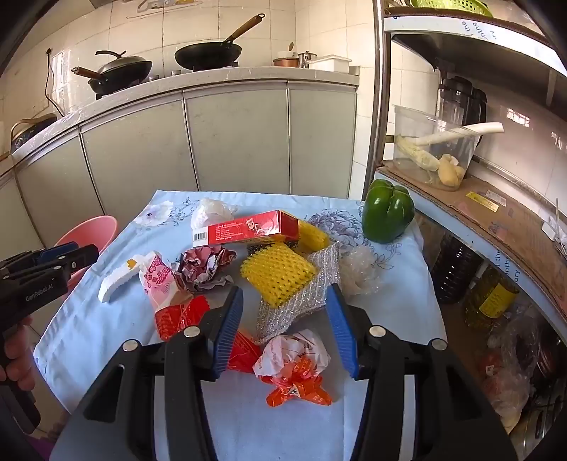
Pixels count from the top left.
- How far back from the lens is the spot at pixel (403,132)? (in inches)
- 16.7 inches.
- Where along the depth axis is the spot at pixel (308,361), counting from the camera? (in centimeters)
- 13.6 centimeters.
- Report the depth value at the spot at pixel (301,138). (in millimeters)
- 859 millimeters.
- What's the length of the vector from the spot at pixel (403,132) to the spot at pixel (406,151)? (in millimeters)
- 48 millimeters.
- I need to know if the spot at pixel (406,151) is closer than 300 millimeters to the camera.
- No.
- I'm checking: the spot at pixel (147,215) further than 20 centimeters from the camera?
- Yes.
